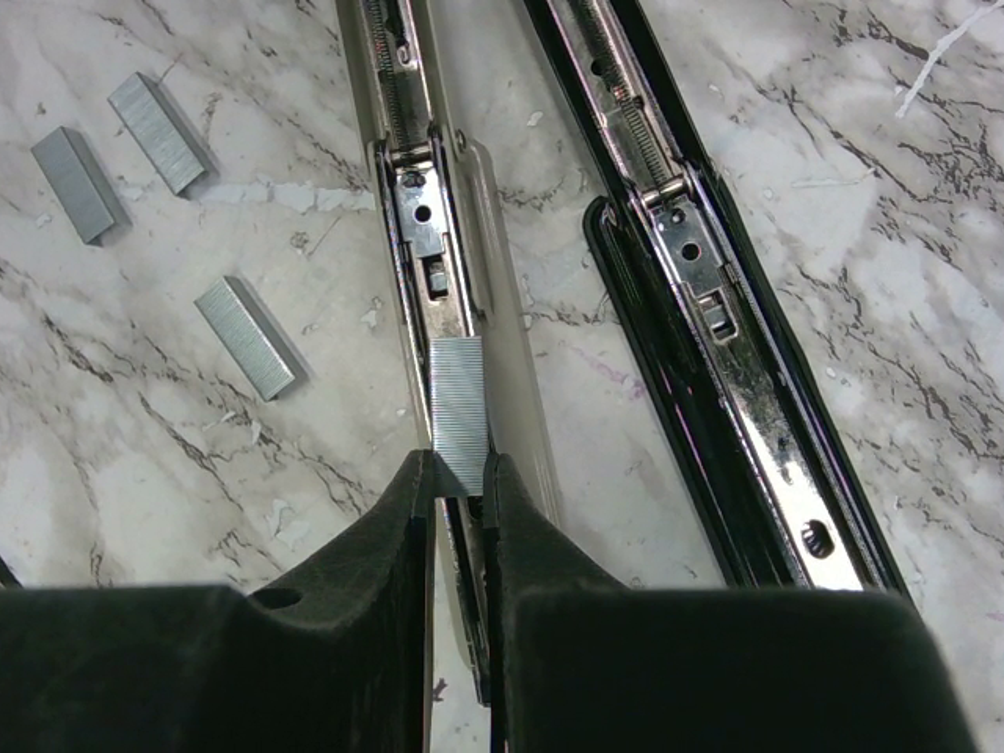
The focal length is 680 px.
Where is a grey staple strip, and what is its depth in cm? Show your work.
Pixel: (226, 305)
Endpoints: (215, 286), (286, 385)
Span in pixels = sqrt((286 - 215)**2 + (385 - 286)**2) = 122 px
Actual span ~ 3.6 cm
Depth = focal length * actual span / span in pixels = 680 * 3.6 / 122 = 20.1 cm
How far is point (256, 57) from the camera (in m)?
0.195
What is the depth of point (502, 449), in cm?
18.6
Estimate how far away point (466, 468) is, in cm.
14.4
